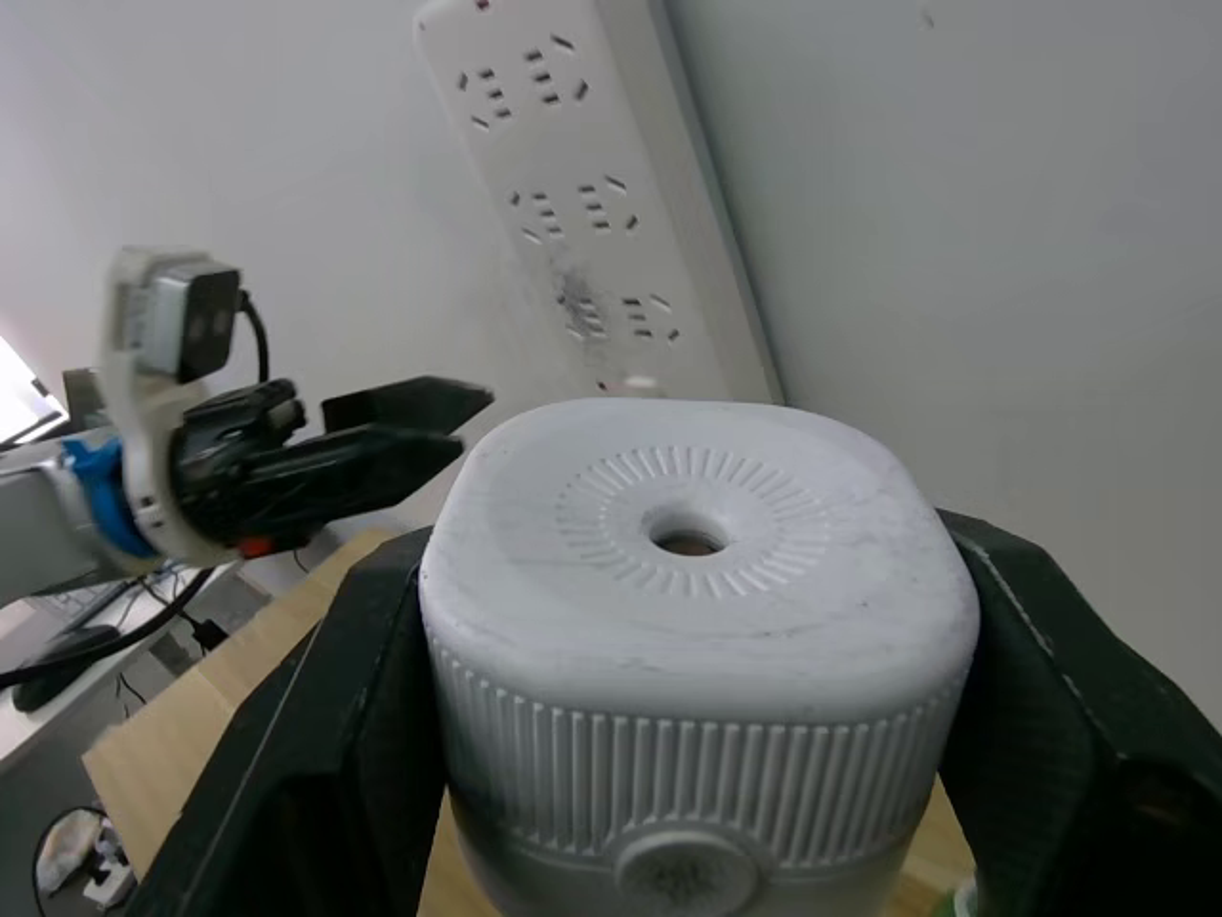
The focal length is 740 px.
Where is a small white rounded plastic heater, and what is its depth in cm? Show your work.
Pixel: (701, 616)
Edges: (434, 658), (970, 658)
Apparent size = 970 - 434 = 536 px
True size ≈ 4.9 cm
Distance = focal length × true size / apparent size = 740 × 4.9 / 536 = 6.8 cm
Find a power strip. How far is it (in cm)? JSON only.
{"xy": [562, 90], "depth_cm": 23.0}
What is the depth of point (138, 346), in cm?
24.6
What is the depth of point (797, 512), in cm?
8.4
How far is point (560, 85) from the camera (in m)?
0.23
